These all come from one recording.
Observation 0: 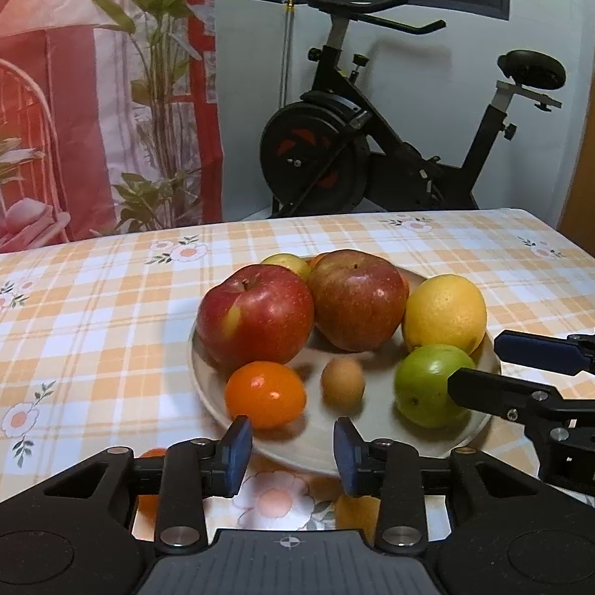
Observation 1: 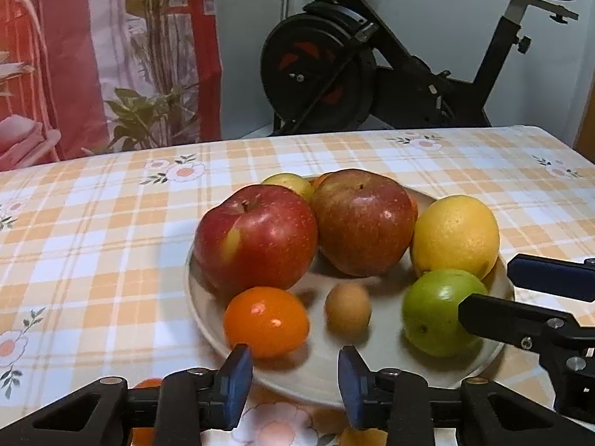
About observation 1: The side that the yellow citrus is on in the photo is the right.
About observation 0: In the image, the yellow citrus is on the right.
